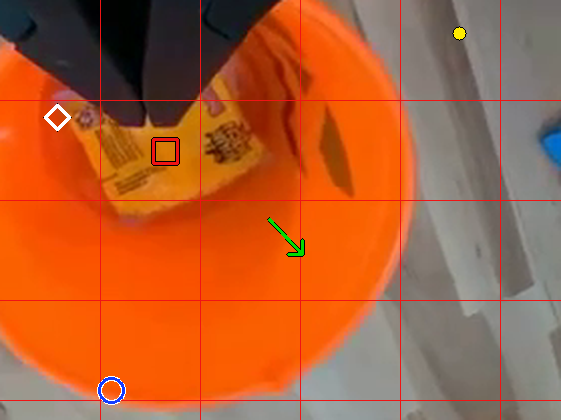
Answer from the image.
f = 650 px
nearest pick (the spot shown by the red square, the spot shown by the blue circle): The spot shown by the blue circle
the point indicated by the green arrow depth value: 264 millimeters
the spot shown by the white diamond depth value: 282 millimeters
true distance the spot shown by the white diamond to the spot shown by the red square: 51 millimeters
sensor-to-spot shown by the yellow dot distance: 327 millimeters
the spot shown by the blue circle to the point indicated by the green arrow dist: 92 millimeters
